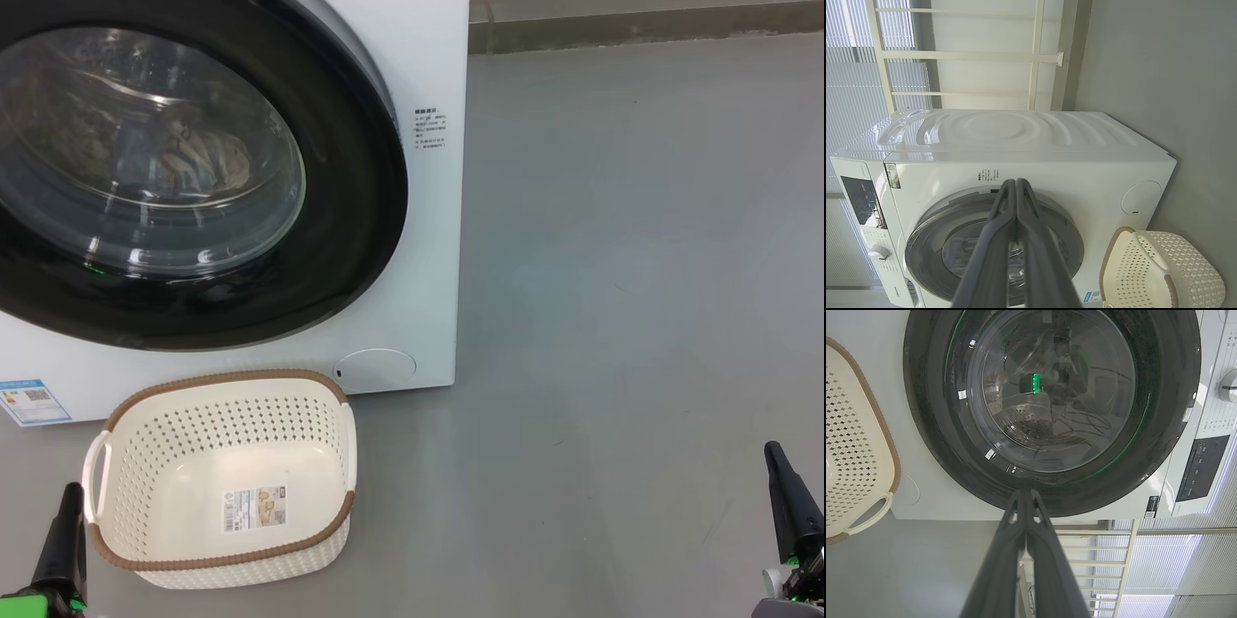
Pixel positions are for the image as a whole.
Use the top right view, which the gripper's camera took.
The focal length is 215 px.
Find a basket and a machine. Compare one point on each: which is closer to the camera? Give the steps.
Basket: pixel (1188, 263), depth ~ 39.0 cm
Machine: pixel (1035, 138), depth ~ 53.0 cm
Depths: 39.0 < 53.0
Closer: basket
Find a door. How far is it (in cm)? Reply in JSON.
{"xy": [935, 238], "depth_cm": 50.4}
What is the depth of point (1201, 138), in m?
0.445
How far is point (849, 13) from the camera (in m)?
1.077
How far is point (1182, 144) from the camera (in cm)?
49.2
